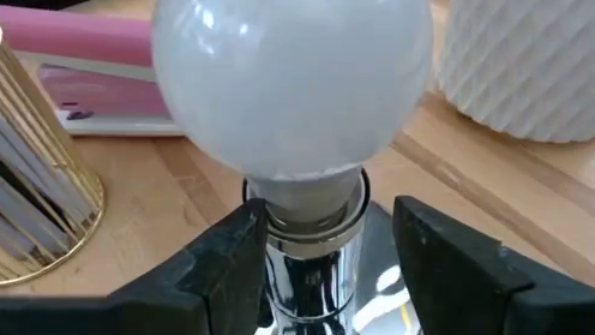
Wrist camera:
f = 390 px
| range to the small white rounded lightbulb at column 293, row 52 | 5.9 cm. |
| the spot at column 239, row 286 camera depth | 7.6 cm. |
| lens-to-spot at column 557, row 52 distance | 18.0 cm. |
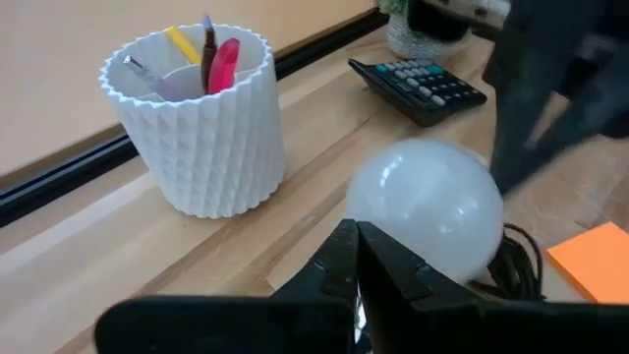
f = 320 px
| range to the spot at column 375, row 25 | 56.2 cm. |
| the spot at column 80, row 82 camera depth | 42.8 cm. |
| lens-to-spot at column 305, row 25 distance | 57.1 cm. |
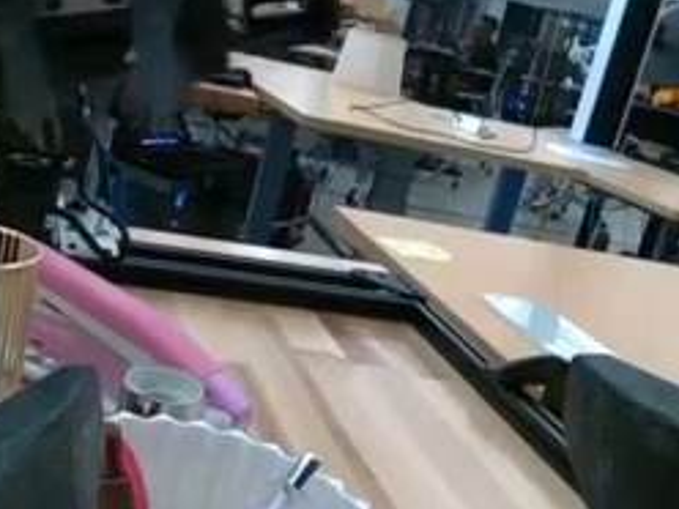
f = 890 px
| range to the spot at column 595, row 190 | 260.6 cm. |
| the spot at column 392, row 244 camera depth | 113.8 cm. |
| lens-to-spot at column 677, row 165 distance | 355.7 cm. |
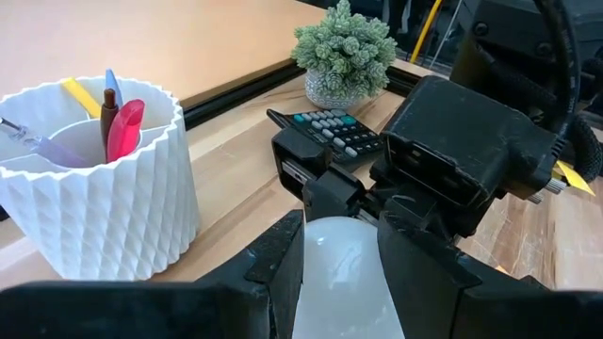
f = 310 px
| range to the spot at column 414, row 220 | 13.7 cm. |
| the globe at column 344, row 274 camera depth | 11.4 cm. |
| lens-to-spot at column 54, row 153 distance | 18.6 cm. |
